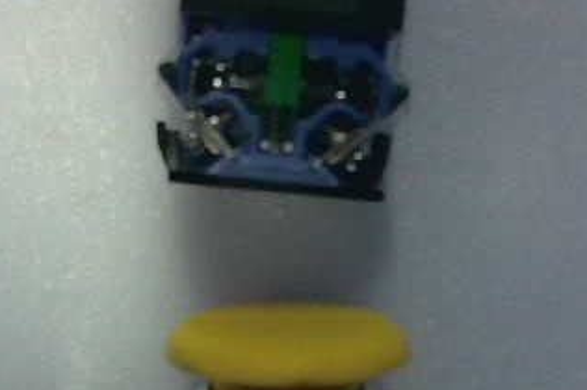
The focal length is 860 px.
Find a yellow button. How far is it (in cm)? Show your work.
Position in the image: (259, 346)
Opposite edges: (168, 346), (407, 346)
Span in the image = 407 - 168 = 239 px
Actual span ~ 4.1 cm
Distance from the camera = focal length * actual span / span in the image = 860 * 4.1 / 239 = 14.8 cm
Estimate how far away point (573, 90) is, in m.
0.15
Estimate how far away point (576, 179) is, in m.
0.15
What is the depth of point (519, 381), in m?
0.16
